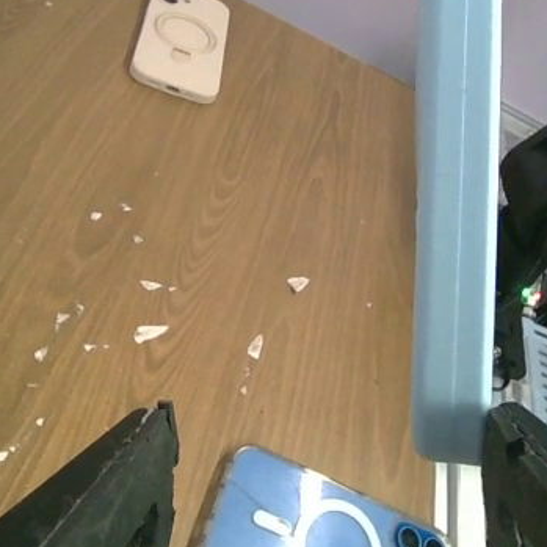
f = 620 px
Which direction along each gripper axis, and how far, to get the fingertips on the phone at (286, 528)?
Left 2 cm; down 22 cm; forward 16 cm
